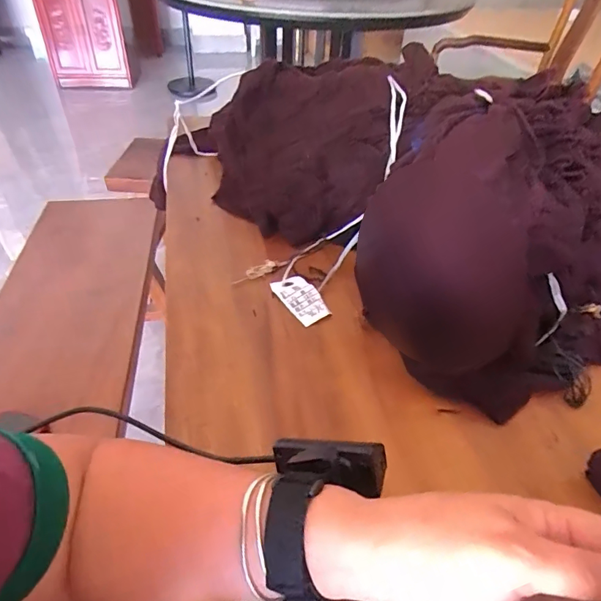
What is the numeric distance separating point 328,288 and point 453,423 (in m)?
0.192

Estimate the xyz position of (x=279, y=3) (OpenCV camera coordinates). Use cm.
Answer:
(-6.9, -99.8, 150.7)

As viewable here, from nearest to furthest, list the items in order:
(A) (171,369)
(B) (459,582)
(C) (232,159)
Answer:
(B) (459,582), (A) (171,369), (C) (232,159)

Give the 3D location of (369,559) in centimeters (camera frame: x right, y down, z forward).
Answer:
(3.2, 11.9, 20.6)

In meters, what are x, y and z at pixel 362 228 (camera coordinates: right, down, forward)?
(0.072, -0.083, 0.520)

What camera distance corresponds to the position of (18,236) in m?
2.134

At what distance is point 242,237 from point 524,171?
32.4cm

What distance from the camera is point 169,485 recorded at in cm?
26.7

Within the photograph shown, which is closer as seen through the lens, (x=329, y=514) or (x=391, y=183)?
(x=329, y=514)

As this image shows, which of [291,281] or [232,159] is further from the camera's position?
[232,159]

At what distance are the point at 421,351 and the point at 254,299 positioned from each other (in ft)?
0.596

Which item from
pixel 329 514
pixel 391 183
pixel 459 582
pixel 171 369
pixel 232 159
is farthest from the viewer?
pixel 232 159

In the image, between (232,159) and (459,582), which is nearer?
(459,582)

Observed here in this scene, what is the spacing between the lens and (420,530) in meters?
0.198

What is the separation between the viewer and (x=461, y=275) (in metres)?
0.446

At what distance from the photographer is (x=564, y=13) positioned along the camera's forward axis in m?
1.409

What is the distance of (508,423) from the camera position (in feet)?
1.263

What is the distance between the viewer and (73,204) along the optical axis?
3.682 ft

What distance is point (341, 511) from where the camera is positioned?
0.222m

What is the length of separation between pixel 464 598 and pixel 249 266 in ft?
1.307

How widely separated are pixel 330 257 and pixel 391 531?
35.8cm

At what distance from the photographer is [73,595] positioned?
0.890 ft

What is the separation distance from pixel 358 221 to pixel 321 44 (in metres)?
1.592
